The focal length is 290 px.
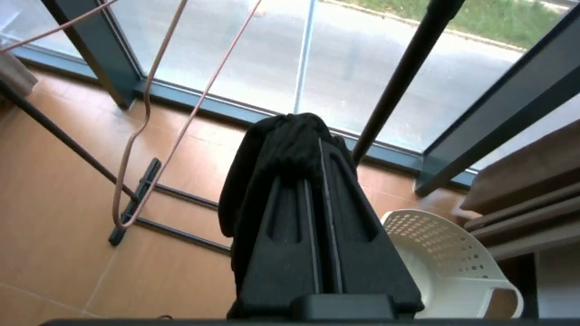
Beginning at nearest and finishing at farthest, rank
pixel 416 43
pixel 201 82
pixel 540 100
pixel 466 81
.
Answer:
pixel 416 43, pixel 540 100, pixel 466 81, pixel 201 82

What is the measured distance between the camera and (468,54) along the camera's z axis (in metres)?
0.950

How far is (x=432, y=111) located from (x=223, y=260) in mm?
1071

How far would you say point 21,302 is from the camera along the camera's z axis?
1.106 m

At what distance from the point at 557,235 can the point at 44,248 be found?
1.885 metres

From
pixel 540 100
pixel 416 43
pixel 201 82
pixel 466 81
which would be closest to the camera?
pixel 416 43

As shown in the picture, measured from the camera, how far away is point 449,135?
1215 mm

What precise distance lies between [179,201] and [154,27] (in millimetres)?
792

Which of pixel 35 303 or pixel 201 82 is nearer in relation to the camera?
pixel 35 303

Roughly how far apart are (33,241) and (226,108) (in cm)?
101.4

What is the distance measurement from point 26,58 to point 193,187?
50.71 inches

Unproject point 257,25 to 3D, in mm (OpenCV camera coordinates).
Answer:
(-117, -525, 1114)

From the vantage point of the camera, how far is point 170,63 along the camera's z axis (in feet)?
4.794

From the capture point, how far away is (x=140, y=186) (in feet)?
4.328

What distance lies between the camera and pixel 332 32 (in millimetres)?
1040

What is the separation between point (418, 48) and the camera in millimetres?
256

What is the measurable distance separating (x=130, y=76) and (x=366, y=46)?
1242mm

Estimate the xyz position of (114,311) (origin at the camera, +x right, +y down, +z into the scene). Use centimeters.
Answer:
(-66.7, 56.7, 111.0)

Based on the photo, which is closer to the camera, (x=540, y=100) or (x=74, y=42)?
(x=540, y=100)

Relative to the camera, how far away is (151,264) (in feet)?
3.917

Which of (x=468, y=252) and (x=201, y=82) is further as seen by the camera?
(x=201, y=82)

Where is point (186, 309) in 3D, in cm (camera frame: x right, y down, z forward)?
(-39.5, 56.5, 112.4)

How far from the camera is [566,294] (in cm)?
102.4
